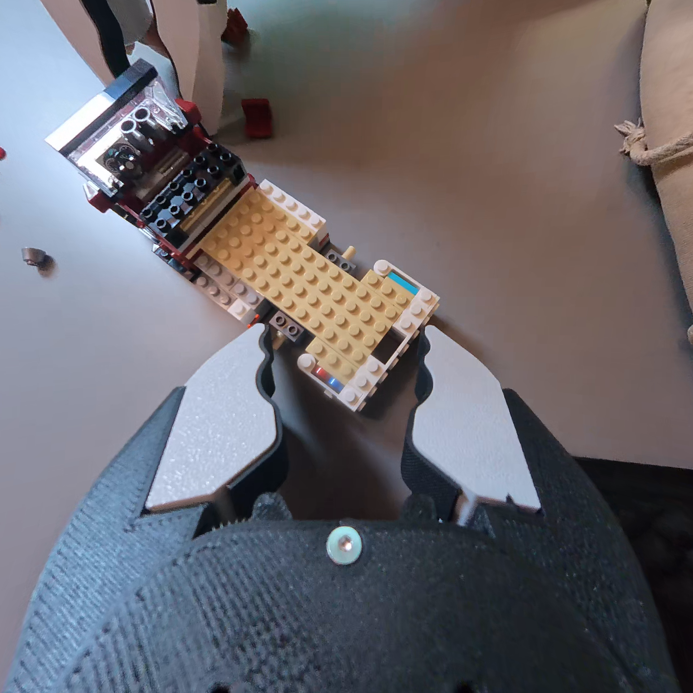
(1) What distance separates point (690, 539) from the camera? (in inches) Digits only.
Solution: 4.3
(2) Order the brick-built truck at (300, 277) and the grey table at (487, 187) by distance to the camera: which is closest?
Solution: brick-built truck
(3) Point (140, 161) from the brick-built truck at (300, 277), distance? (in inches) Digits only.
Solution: 3.3
